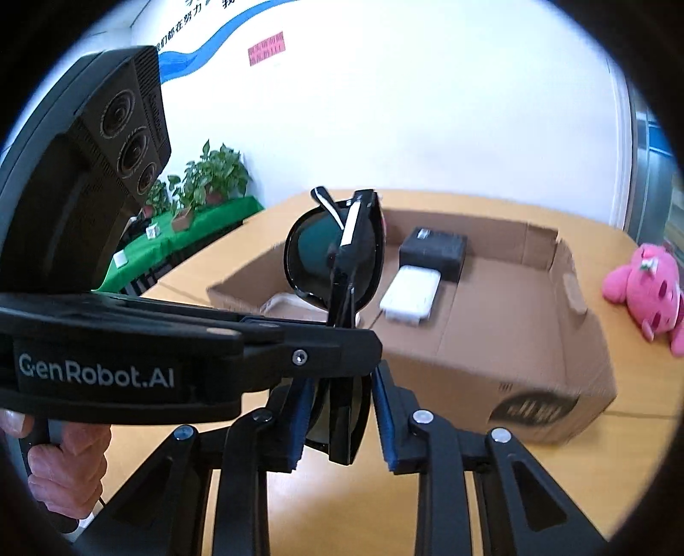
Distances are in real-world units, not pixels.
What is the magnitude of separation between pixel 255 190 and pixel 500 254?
1.233m

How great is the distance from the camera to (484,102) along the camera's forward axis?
1.855ft

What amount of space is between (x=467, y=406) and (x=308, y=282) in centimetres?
15.0

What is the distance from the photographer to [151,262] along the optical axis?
3.018ft

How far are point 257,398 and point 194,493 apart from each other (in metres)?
0.227

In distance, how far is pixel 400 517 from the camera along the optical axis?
146 mm

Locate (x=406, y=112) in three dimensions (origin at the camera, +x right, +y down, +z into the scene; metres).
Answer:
(0.223, -0.618, 0.716)

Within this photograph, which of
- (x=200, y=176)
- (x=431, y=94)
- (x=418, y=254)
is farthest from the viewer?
(x=200, y=176)

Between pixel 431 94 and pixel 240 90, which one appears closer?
pixel 431 94

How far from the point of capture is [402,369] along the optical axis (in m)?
0.183

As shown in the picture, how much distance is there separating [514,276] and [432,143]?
0.619 meters

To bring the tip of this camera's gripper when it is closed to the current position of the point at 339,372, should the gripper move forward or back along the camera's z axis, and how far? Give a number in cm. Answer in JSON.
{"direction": "back", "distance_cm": 4.2}

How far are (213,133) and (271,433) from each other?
1587 millimetres

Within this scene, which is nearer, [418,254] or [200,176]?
[418,254]

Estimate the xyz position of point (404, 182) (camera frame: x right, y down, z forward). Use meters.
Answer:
(0.231, -0.409, 0.884)

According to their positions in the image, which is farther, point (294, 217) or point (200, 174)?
point (200, 174)

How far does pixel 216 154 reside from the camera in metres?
1.100

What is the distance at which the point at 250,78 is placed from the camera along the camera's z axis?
0.856 metres

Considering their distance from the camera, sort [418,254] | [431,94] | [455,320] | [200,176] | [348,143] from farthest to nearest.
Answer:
[200,176] > [348,143] > [431,94] > [418,254] > [455,320]

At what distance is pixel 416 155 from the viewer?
0.796 meters

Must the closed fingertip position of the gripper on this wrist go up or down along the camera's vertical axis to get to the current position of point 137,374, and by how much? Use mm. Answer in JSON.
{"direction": "up", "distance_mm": 19}

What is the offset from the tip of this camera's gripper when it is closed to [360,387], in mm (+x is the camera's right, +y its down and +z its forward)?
(8, 4, -18)

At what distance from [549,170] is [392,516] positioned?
0.950 metres

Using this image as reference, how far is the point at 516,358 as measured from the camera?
243 millimetres

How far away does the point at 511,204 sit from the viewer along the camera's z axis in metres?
0.675

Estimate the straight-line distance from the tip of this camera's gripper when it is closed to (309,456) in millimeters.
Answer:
134

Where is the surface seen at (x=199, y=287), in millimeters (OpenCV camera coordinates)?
(-297, -15, 494)
